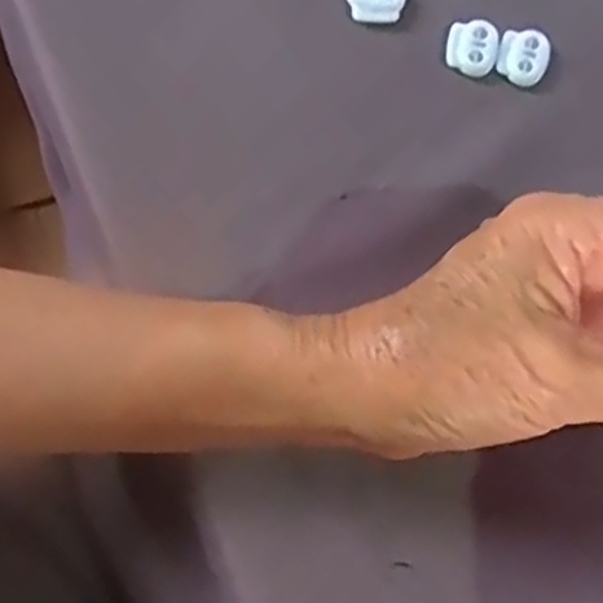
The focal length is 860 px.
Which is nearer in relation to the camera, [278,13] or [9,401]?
[9,401]

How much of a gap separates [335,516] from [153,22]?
20.4 cm

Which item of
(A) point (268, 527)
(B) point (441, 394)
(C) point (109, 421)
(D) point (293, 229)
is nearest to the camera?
(B) point (441, 394)

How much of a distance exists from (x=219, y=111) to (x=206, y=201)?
37mm

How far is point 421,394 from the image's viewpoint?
23.3 centimetres

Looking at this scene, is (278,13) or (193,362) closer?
(193,362)

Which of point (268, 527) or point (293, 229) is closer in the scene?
point (268, 527)

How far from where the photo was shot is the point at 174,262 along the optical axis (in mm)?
314

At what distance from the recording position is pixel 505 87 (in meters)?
0.334

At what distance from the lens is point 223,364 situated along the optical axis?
0.814 feet

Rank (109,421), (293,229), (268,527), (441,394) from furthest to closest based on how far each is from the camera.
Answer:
(293,229) → (268,527) → (109,421) → (441,394)

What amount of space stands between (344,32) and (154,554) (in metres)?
0.217

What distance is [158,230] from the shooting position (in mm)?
319

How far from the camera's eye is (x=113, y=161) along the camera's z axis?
13.09 inches

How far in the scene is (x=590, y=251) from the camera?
0.241 m

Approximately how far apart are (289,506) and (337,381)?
70 millimetres

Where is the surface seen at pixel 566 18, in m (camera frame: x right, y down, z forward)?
(0.104, -0.110, 0.341)

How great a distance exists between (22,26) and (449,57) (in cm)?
16.7

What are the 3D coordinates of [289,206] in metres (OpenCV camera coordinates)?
(-0.005, -0.035, 0.322)

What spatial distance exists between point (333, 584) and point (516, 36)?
21.5 centimetres

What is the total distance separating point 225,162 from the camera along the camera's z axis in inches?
12.91

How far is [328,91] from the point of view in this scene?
13.10 inches

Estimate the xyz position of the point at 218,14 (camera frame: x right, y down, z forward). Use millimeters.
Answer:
(-33, -112, 345)
